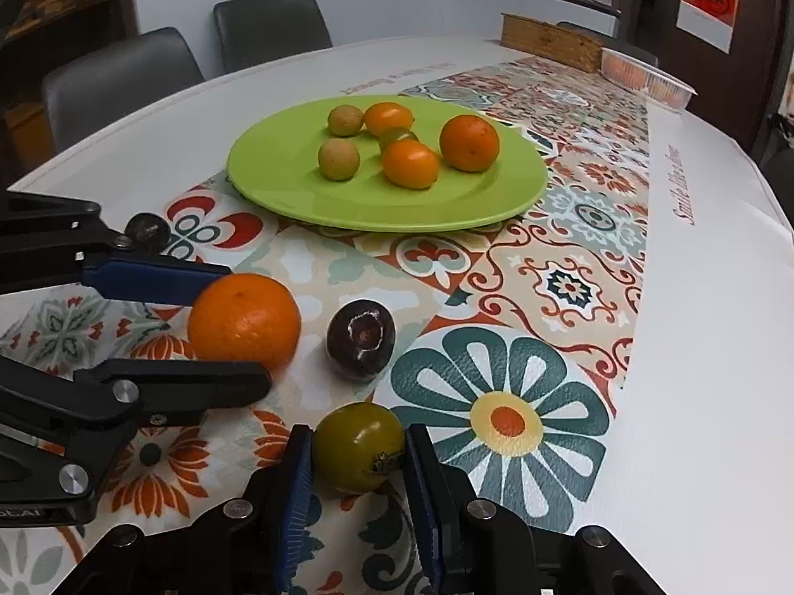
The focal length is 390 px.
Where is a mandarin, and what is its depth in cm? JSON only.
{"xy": [245, 315], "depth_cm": 12.0}
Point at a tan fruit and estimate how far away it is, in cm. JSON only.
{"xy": [344, 118], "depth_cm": 26.9}
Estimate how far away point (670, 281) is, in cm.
19.0
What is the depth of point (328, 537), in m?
0.11
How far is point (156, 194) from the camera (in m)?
0.25
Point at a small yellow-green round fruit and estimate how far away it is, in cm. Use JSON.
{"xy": [358, 444], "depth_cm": 10.4}
